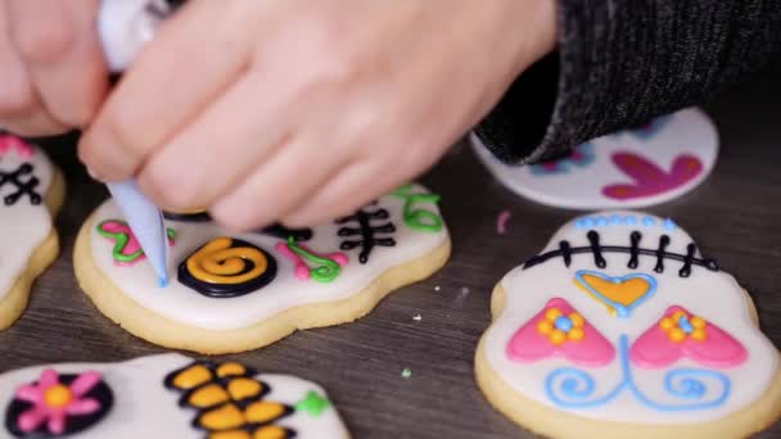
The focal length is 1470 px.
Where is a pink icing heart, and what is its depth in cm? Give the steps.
Position in the image: (686, 343)
Edge pixels: (636, 340), (745, 349)
Apparent span = sqrt((745 - 636)^2 + (349 - 340)^2) = 109 px
Real span: about 2.7 cm
Depth = focal length * real span / apparent span = 1470 * 2.7 / 109 = 36.4 cm
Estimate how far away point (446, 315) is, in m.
0.382
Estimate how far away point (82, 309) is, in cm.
38.4
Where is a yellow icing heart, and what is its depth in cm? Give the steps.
Position in the image: (615, 290)
Edge pixels: (576, 283), (648, 292)
Apparent span = sqrt((648 - 576)^2 + (292 - 283)^2) = 73 px
Real span: about 1.8 cm
Depth = focal length * real span / apparent span = 1470 * 1.8 / 73 = 36.2 cm
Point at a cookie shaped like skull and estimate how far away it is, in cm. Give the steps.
Position in the image: (627, 325)
Edge pixels: (496, 299), (776, 356)
Apparent span = sqrt((776 - 496)^2 + (356 - 299)^2) = 286 px
Real span: about 7.0 cm
Depth = focal length * real span / apparent span = 1470 * 7.0 / 286 = 36.0 cm
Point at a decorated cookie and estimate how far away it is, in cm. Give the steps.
Position in the image: (260, 272)
Edge pixels: (87, 293), (447, 249)
Apparent span = sqrt((447 - 87)^2 + (293 - 249)^2) = 363 px
Real span: about 9.4 cm
Depth = focal length * real span / apparent span = 1470 * 9.4 / 363 = 38.1 cm
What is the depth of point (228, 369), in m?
0.355
